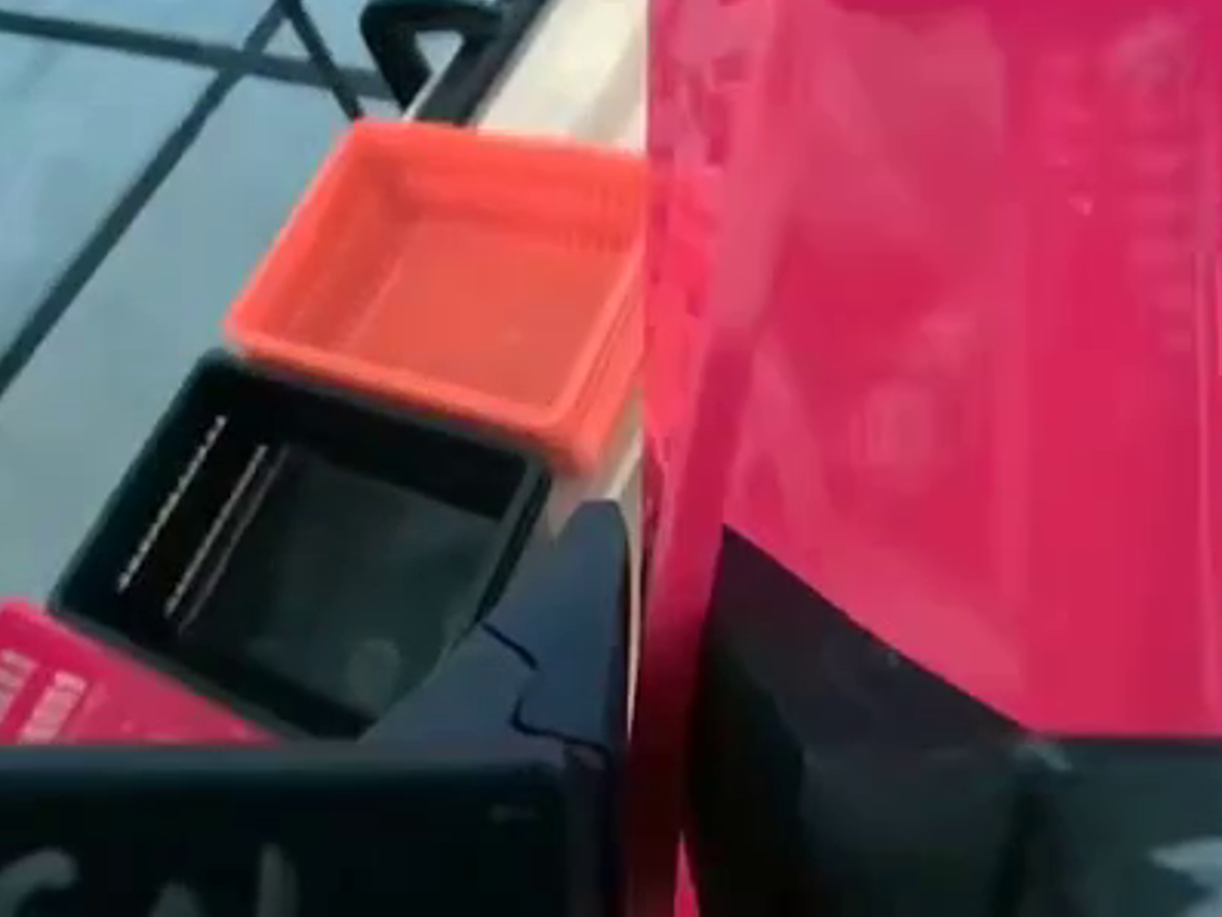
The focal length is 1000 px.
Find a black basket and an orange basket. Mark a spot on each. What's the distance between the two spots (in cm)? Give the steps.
Black basket: at (312, 533), depth ≈ 40.2 cm
Orange basket: at (441, 296), depth ≈ 42.9 cm
Gap in the image plane ≈ 10.9 cm
Depth gap = 42.9 − 40.2 = 2.7 cm
Straight-line distance = √(gap in the image plane² + depth gap²) = √(10.9² + 2.7²) = 11.2 cm
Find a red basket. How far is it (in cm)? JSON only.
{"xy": [23, 712], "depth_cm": 34.7}
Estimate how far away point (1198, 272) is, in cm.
19.6
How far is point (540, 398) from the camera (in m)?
0.40
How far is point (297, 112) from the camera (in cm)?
205.2
